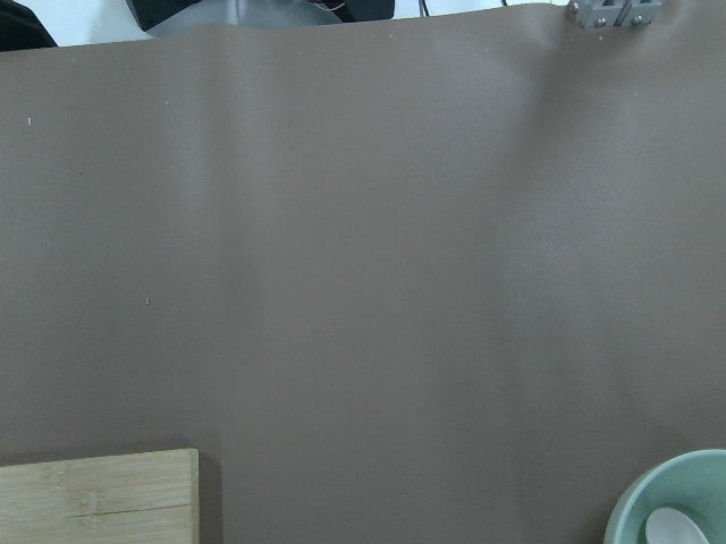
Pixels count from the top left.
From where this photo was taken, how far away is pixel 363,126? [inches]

17.0 in

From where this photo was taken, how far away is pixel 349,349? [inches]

14.6 in

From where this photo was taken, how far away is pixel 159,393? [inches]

14.2 in

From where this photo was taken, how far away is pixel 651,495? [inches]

12.5 in

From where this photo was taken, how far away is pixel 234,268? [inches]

15.4 in

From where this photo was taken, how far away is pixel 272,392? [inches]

14.2 in

